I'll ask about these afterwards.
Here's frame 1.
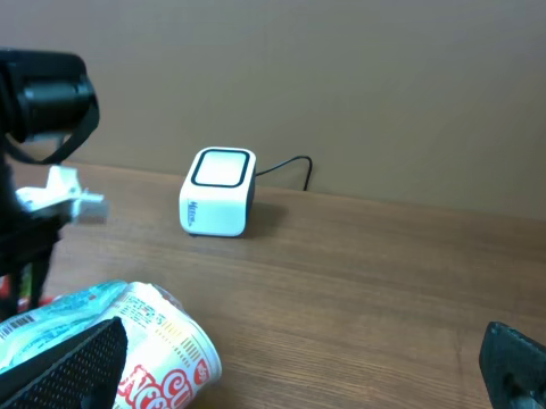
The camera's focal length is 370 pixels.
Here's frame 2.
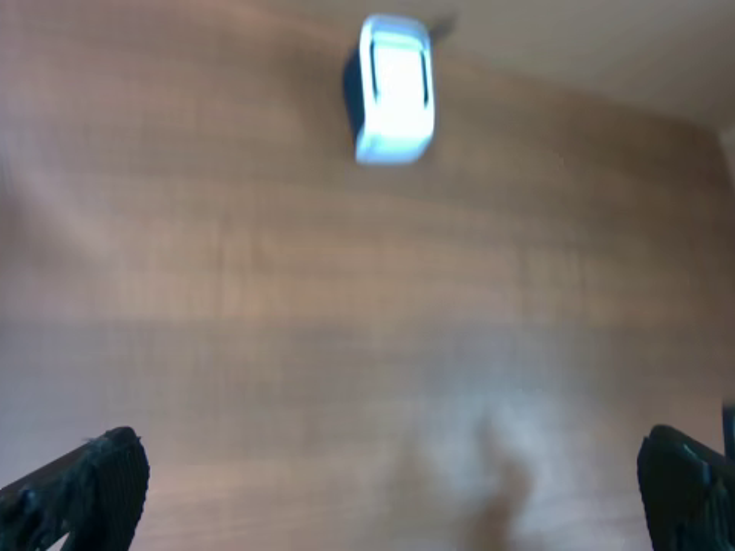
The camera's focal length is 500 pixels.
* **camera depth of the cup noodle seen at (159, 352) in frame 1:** 23.1 cm
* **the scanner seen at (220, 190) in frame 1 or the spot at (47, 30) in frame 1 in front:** The scanner seen at (220, 190) in frame 1
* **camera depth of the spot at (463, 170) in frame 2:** 63.3 cm
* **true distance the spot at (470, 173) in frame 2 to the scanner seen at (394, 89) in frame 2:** 16.4 cm
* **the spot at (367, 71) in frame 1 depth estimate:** 53.8 cm
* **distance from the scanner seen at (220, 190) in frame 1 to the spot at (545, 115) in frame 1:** 47.1 cm
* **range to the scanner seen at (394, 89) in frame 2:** 53.2 cm
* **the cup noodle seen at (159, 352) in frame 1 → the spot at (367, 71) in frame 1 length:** 47.2 cm
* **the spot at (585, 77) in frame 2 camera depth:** 76.7 cm
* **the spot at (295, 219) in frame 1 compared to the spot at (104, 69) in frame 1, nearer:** The spot at (295, 219) in frame 1
